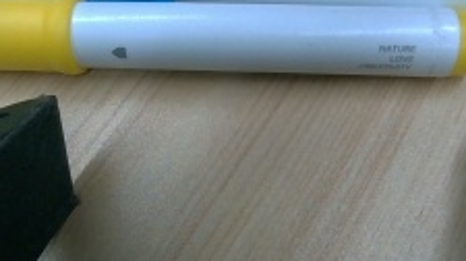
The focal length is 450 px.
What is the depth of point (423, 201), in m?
0.10
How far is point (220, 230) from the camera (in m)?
0.09
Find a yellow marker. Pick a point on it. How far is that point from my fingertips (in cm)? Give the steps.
Where the fingertips would meet: at (295, 134), depth ≈ 11.2 cm
Yellow marker: at (61, 34), depth ≈ 9.3 cm
Forward = object depth - fingertip depth = 9.3 - 11.2 = -1.9 cm
Right of the fingertips ≈ -5.0 cm
Down from the fingertips ≈ -2.1 cm
Total distance = √(forward² + right² + down²) = √((-1.9)² + (-5.0)² + (-2.1)²) = 5.7 cm
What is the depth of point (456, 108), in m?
0.10
